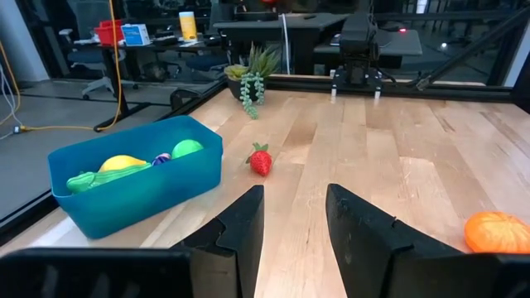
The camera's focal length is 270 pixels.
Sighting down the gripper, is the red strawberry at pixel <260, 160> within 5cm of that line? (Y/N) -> N
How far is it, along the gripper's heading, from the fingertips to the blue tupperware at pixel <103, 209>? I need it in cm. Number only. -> 14.3
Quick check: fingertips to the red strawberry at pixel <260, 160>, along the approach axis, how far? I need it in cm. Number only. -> 25.6
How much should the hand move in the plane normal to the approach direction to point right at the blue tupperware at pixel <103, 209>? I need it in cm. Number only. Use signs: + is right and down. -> (-18.1, +9.6)
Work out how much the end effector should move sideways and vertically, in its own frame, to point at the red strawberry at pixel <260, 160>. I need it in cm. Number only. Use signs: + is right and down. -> (-2.1, +8.5)
